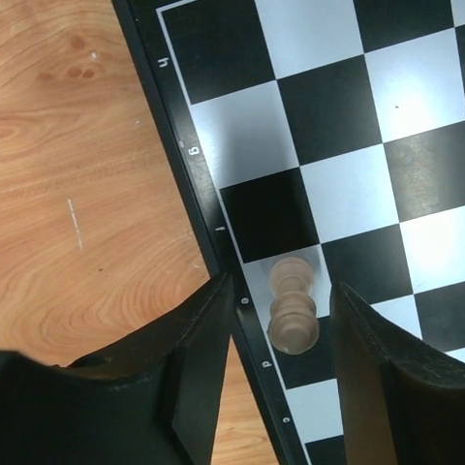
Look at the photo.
Q: Exercise: find the lateral displacement from the fingertips to the board at (435, 116).
A: Roughly 55 millimetres to the right.
Q: Going 27 millimetres along the direction the fingers point: short of the board at (435, 116) still?
A: yep
